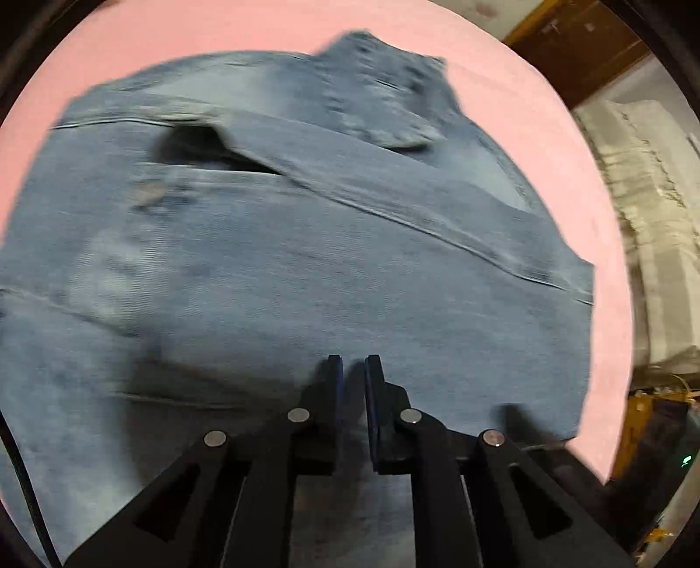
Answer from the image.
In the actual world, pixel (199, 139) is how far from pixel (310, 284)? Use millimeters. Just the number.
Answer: 110
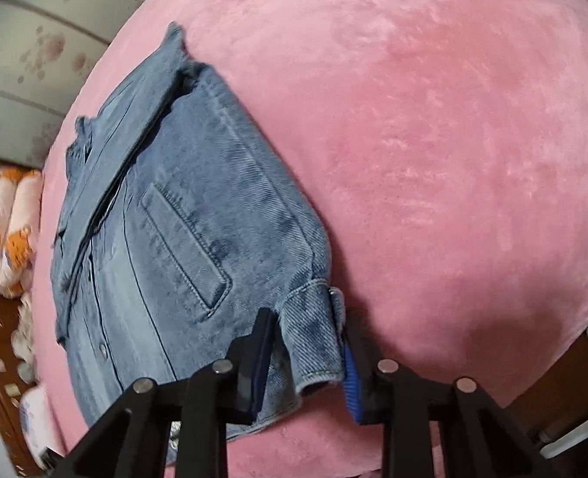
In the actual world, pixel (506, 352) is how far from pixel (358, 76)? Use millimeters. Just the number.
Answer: 160
